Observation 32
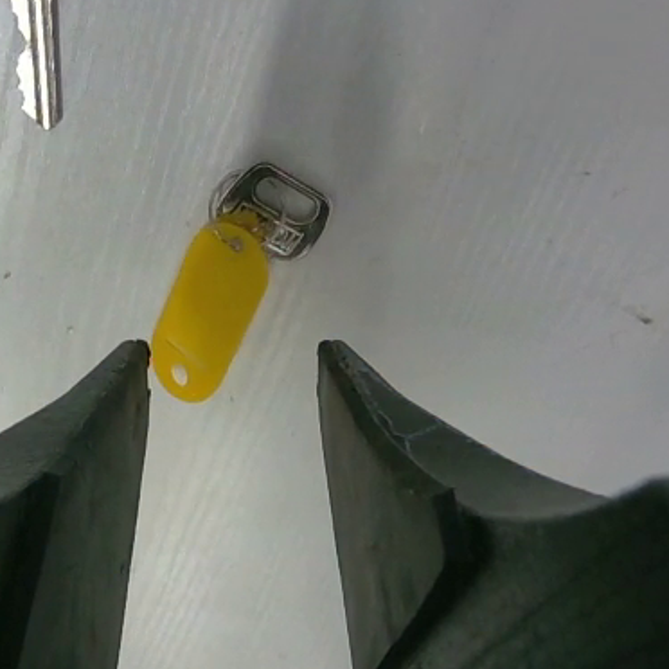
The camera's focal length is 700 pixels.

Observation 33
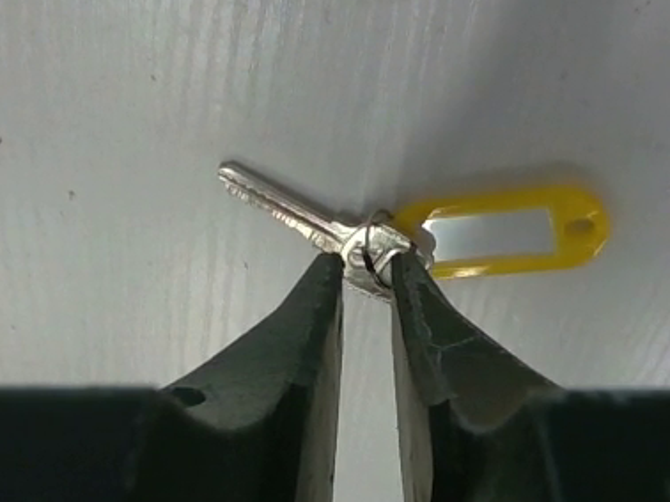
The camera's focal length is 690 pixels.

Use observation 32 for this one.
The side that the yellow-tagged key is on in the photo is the left.
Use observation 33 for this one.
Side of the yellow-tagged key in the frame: right.
